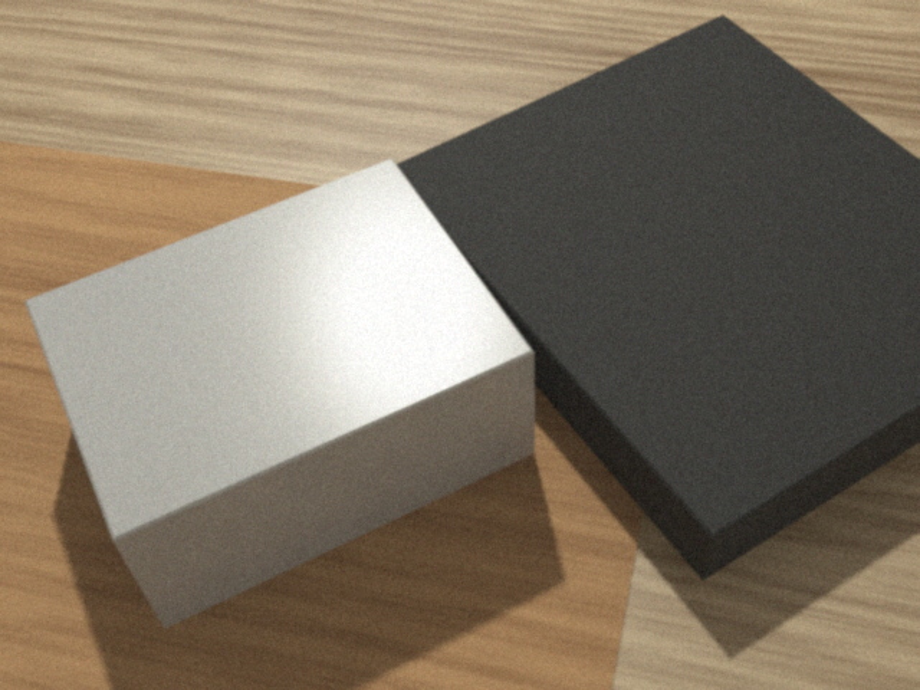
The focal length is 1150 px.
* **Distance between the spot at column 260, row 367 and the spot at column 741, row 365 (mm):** 150
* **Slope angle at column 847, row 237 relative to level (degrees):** 0
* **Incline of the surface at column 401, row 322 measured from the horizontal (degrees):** 0
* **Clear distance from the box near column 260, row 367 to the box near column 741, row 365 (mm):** 8
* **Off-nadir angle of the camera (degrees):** 39
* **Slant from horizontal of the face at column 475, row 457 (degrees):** 90
